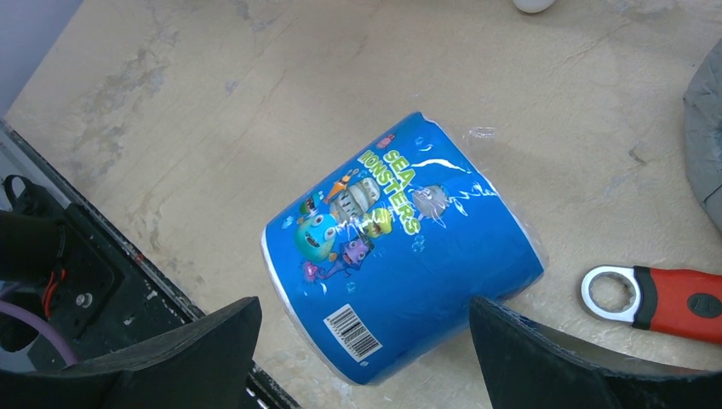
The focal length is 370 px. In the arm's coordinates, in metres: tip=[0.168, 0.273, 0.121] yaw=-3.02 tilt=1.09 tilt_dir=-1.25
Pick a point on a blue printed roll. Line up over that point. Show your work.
Blue printed roll: pixel (399, 239)
Where the gripper would land: (369, 301)
Offset right in the image ≈ 0.015 m
Offset up in the image ≈ 0.024 m
Image right, in the arm's axes = (cos(yaw), sin(yaw)) = (cos(-3.02), sin(-3.02)) = (-0.993, -0.121)
Image up, in the arm's axes = (-sin(yaw), cos(yaw)) = (0.121, -0.993)
Move = offset right · image right + offset up · image up = 0.015 · (-0.993, -0.121) + 0.024 · (0.121, -0.993) = (-0.012, -0.026) m
New position = tip + move = (0.168, 0.273) + (-0.012, -0.026) = (0.156, 0.247) m
Length of the move = √((-0.012)² + (-0.026)²) = 0.029 m
Lined up before moving (within 0.02 m)? 0.029 ≥ 0.02, so no
